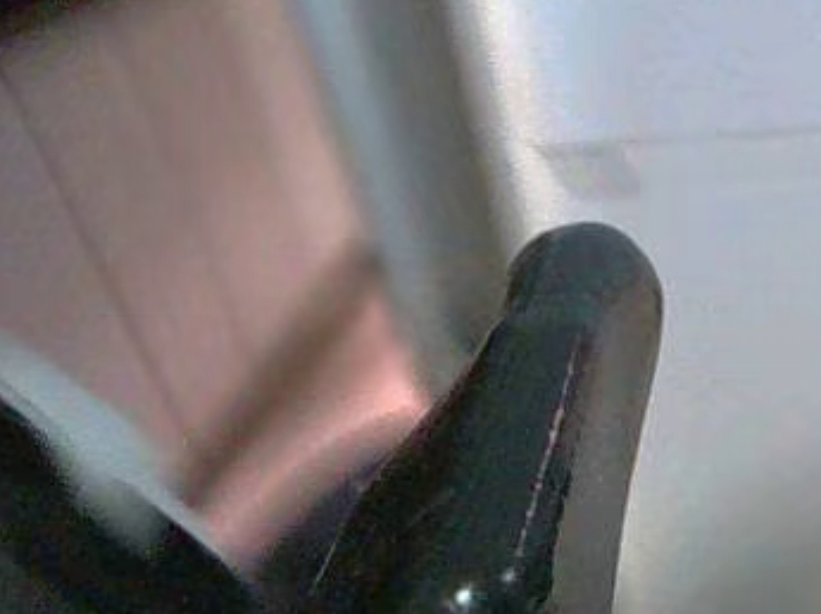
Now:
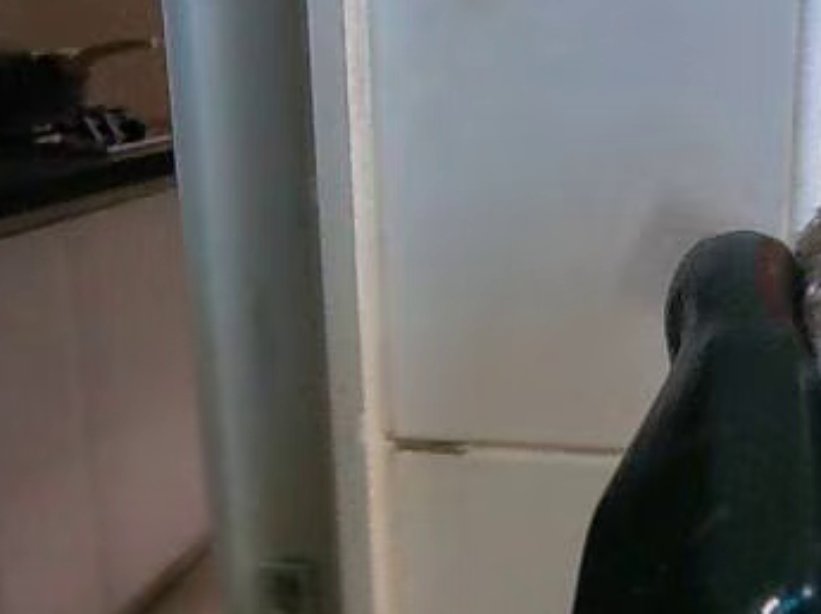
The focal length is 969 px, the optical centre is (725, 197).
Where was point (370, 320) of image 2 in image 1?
[494, 10]
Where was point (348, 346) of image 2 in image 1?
[475, 43]
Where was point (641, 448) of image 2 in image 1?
on the gripper
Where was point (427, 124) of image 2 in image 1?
out of view
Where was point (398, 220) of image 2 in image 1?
out of view
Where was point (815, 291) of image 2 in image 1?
on the gripper
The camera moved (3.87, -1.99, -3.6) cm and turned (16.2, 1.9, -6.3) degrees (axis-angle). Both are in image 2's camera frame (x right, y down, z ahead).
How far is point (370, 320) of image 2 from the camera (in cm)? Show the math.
Same point in image 1: (494, 10)
Lens distortion: small
Corrected for the turn = (494, 10) rotated by (-16.2, -1.9, 6.3) degrees = (471, 260)
Disparity in x = 471 - 370 = 101 px
Pixels from centre = 471 - 725 = -254 px
Depth = (focal length · move right - pixels from centre · move ahead) / disparity = (969 · 3.87 - (-254) · (-3.6)) / 101 = (3750.03 - 914.4) / 101 = 2835.63 / 101 = 28.1 cm
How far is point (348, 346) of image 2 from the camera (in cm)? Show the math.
Same point in image 1: (475, 43)
Lens distortion: small
Corrected for the turn = (475, 43) rotated by (-16.2, -1.9, 6.3) degrees = (446, 290)
Disparity in x = 446 - 348 = 98 px
Pixels from centre = 446 - 725 = -279 px
Depth = (focal length · move right - pixels from centre · move ahead) / disparity = (969 · 3.87 - (-279) · (-3.6)) / 98 = (3750.03 - 1004.4) / 98 = 2745.63 / 98 = 28.0 cm
